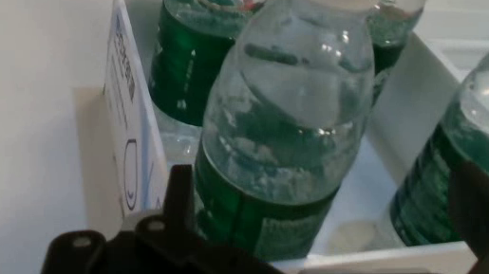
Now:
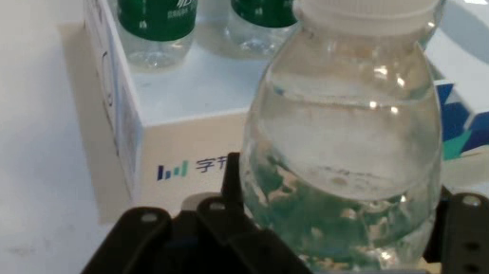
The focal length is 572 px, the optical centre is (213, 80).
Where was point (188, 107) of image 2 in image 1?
hidden
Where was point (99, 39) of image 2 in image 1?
[123, 118]
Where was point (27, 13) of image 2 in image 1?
[35, 68]
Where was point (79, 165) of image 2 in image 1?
out of view
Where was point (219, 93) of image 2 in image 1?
hidden
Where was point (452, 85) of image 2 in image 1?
out of view
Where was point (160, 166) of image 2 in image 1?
out of view
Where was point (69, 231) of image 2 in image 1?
out of view
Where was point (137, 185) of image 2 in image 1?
out of view
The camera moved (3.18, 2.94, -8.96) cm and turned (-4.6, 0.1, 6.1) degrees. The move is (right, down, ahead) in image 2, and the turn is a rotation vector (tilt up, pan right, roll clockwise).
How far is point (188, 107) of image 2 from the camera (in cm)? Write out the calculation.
Match in image 1: hidden, so can't triangulate
Depth by eye ≈ 42.0 cm
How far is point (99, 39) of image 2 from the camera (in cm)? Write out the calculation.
Match in image 1: (123, 118)
Lens distortion: small
Without the rotation = (123, 118) rotated by (4.6, -0.1, -6.1) degrees = (124, 81)
Disparity in y = 81 - 39 = 42 px
Pixels from centre = 81 - 80 = 1 px
Depth = (focal length * move down - pixels from centre * move ahead) / disparity = (572 * 2.94 - 1 * (-8.96)) / 42 = (1681.68 - (-8.96)) / 42 = 1690.64 / 42 = 40.3 cm
